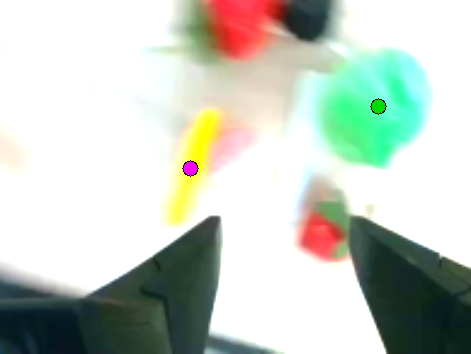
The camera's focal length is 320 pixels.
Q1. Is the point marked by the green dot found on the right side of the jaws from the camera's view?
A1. Yes.

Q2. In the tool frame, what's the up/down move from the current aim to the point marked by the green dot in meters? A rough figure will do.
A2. Up 0.03 m.

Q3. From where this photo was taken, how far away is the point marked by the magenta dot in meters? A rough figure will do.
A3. About 0.18 m.

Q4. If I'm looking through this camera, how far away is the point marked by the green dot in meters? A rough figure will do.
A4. About 0.15 m.

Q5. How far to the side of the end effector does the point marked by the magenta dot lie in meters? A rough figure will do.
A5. Left 0.05 m.

